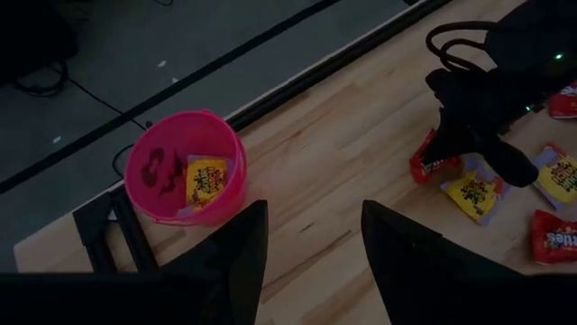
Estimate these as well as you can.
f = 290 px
The yellow packet @ <205, 179>: nearer than 20 centimetres to the end effector's fingertips? Yes or no? no
